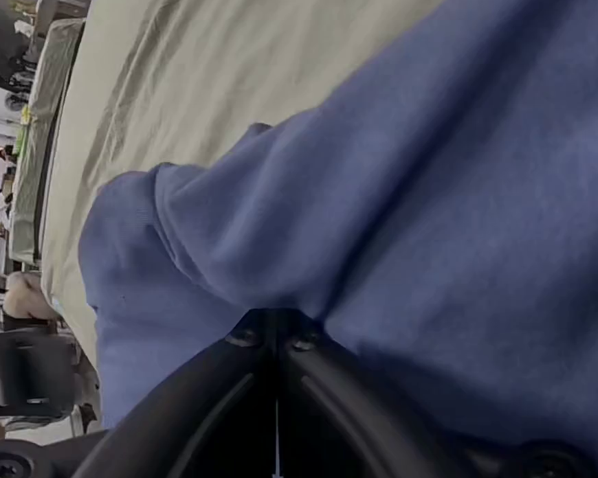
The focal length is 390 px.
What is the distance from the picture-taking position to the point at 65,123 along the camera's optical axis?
0.785 meters

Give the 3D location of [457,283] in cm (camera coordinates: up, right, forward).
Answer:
(-1.1, 3.6, 8.6)

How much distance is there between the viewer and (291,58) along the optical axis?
145mm

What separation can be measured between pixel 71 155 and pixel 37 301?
1.451 metres

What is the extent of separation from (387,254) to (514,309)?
3.5 cm

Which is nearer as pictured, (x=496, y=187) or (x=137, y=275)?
(x=496, y=187)

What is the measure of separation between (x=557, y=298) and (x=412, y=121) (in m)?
0.052

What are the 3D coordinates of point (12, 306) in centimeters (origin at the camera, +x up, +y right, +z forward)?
(-40.2, -136.3, 156.5)

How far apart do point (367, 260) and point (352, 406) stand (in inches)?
1.64

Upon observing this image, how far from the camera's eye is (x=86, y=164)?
426 mm

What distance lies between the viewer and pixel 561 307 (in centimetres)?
7.0

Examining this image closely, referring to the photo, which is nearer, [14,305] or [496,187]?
[496,187]

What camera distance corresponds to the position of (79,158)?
494 millimetres

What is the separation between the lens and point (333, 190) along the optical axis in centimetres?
10.2

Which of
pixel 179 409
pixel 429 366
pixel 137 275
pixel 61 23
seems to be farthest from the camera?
pixel 61 23

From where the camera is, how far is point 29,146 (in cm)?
140.9

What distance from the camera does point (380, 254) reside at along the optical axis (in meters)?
0.101

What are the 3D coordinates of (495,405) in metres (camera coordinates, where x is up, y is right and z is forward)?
(-0.041, 0.045, 0.080)

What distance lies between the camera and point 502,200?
80 millimetres

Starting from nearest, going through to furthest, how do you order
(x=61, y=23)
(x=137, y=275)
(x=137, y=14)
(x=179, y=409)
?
(x=179, y=409) < (x=137, y=275) < (x=137, y=14) < (x=61, y=23)

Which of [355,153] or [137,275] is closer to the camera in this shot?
[355,153]
